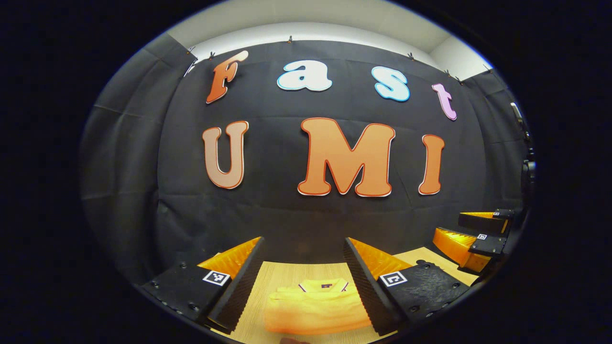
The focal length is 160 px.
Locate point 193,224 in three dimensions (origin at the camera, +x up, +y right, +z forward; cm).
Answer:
(-27.1, -54.5, 55.7)

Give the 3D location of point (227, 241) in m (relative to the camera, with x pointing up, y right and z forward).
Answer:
(-0.341, -0.355, 0.565)

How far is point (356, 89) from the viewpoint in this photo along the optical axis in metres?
0.59

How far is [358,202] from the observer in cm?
57.7

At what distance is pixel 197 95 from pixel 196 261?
105.3 cm

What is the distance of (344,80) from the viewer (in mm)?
597

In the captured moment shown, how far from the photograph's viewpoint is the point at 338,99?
0.59 metres

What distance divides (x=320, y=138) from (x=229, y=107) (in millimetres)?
464

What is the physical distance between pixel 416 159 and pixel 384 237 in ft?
1.42

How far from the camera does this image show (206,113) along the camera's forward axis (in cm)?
59.8

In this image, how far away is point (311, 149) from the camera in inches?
22.60

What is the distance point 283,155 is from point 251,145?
145mm

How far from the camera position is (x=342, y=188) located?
0.57 m

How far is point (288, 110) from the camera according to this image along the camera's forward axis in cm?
58.8

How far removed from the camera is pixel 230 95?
598 millimetres

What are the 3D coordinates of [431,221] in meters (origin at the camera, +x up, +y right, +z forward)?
(-0.273, 0.650, 0.558)

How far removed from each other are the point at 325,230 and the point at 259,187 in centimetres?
32.6

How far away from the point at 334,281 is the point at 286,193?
17.71 inches
